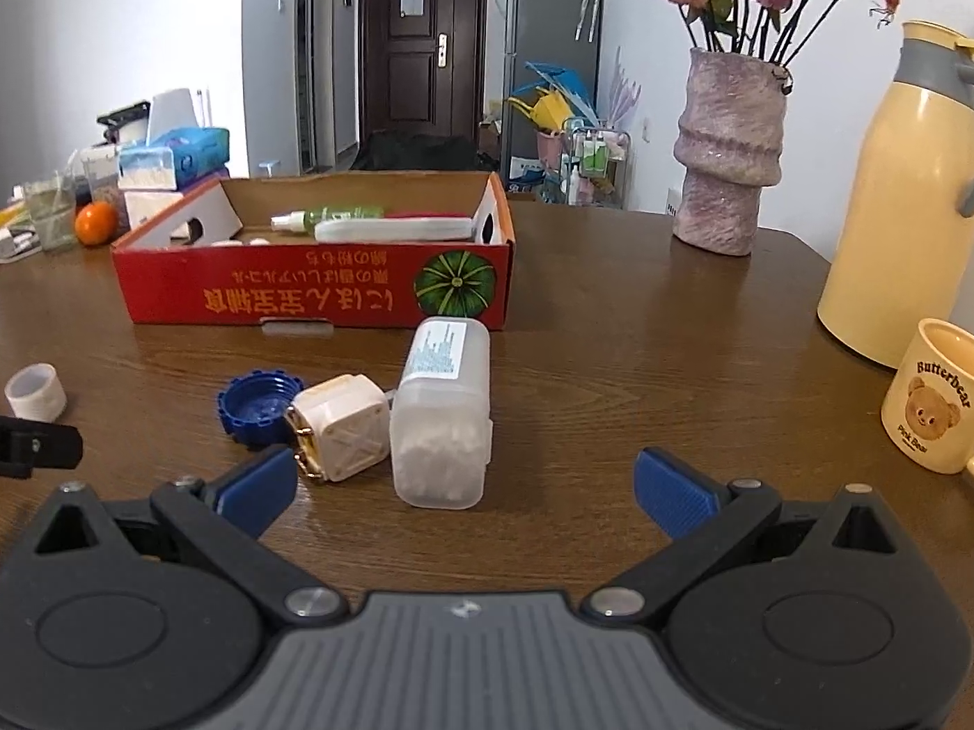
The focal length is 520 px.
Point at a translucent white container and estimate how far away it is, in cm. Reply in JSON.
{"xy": [440, 429], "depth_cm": 22.4}
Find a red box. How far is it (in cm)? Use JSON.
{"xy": [297, 279], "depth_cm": 36.8}
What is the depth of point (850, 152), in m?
0.597
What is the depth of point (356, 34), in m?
4.214
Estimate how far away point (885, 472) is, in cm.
25.1
